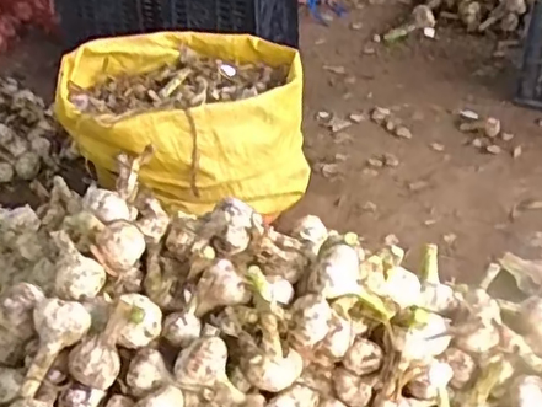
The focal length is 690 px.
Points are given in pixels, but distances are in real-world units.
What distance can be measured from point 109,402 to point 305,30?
147.5 cm

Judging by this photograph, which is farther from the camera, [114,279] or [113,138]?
[113,138]

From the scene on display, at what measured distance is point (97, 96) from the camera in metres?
1.10

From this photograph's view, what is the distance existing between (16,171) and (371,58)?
3.013ft

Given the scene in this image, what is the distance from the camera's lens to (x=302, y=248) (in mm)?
838

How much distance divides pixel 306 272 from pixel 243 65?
521 mm

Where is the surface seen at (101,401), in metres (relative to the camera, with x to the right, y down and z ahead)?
(-0.175, 0.205, 0.701)

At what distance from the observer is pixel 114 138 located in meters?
1.01

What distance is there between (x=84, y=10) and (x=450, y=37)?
3.143 feet

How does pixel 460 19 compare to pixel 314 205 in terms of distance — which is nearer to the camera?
pixel 314 205

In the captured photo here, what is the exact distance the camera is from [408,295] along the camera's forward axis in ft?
2.69

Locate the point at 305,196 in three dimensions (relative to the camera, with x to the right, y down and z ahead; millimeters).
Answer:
(60, -13, 1211)

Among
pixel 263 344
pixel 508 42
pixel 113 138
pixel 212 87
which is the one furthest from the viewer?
pixel 508 42

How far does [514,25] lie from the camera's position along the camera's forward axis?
1.79 metres

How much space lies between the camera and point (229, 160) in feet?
3.44

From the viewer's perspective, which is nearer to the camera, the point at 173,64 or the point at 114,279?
the point at 114,279

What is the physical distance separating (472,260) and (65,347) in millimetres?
630

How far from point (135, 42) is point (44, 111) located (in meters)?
0.39

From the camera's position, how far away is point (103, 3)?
1750 mm

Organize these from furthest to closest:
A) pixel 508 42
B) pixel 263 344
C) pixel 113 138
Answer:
pixel 508 42 → pixel 113 138 → pixel 263 344

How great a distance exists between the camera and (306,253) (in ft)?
2.75

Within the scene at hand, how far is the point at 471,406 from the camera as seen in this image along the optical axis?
81.4 cm

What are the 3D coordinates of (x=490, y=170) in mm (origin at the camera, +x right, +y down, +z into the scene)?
(395, -60, 1266)
